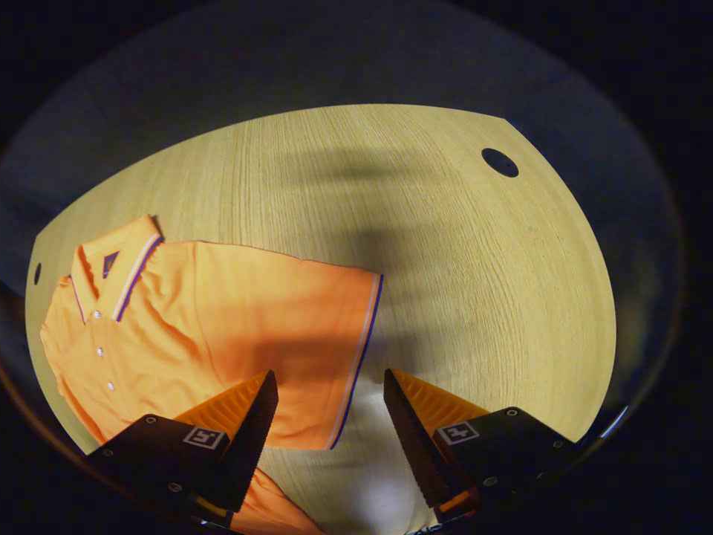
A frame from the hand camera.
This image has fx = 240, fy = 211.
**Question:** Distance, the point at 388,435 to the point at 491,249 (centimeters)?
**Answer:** 19.2 centimetres.

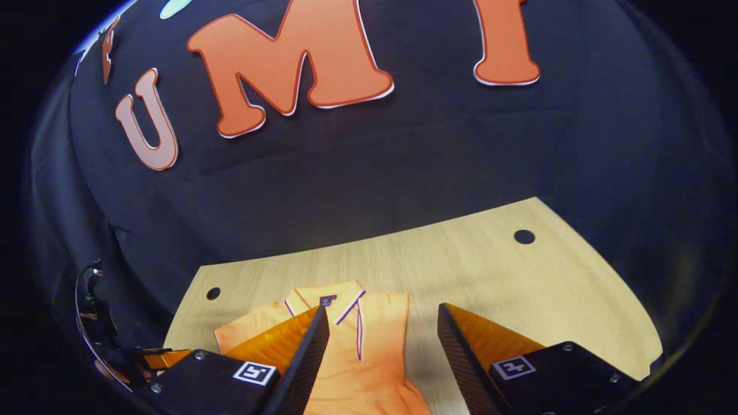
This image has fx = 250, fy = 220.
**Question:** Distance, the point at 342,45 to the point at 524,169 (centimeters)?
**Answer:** 53.0 centimetres.

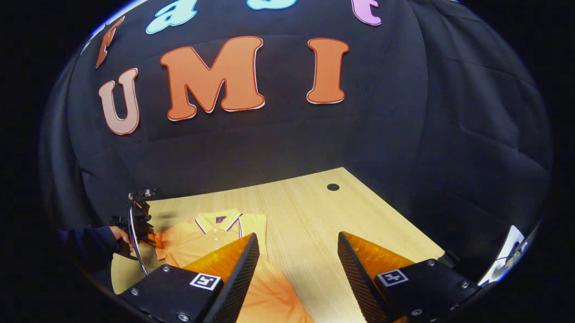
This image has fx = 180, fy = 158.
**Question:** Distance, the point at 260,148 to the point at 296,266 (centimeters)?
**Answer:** 49.9 centimetres.

